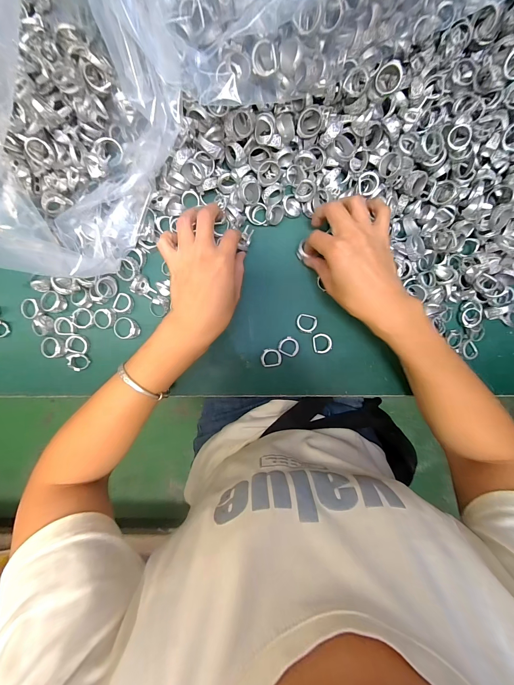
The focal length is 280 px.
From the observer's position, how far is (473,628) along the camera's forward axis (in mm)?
169

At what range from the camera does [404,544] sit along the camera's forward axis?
206 millimetres

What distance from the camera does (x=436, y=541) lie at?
21.1cm

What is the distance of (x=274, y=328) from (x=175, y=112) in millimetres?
232

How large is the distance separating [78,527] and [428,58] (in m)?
0.577

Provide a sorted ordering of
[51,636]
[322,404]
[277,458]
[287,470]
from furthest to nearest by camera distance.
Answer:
[322,404], [277,458], [287,470], [51,636]

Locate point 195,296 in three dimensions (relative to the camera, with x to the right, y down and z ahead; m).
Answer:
(-0.058, -0.043, 0.265)

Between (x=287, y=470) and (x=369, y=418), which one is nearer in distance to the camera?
(x=287, y=470)

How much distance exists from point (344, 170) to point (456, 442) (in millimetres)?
326

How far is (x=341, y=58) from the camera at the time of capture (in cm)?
26.4

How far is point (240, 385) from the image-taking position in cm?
34.3

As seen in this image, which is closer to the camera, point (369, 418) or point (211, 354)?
point (211, 354)

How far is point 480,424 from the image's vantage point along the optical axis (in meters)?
0.278

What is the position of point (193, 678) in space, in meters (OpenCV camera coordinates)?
(-0.034, 0.180, 0.152)

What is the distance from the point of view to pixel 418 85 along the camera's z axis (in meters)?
0.292

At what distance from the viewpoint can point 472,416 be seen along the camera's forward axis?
0.913 feet

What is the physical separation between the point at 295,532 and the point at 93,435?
19.9 centimetres

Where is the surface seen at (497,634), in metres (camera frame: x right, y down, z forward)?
(0.141, 0.171, 0.166)

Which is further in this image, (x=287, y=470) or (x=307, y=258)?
(x=307, y=258)

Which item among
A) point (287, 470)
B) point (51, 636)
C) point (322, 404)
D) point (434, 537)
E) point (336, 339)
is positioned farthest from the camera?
point (322, 404)

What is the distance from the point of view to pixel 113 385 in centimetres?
27.9

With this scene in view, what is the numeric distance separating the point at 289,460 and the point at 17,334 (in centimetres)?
34.5

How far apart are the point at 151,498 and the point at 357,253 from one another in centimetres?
117.4
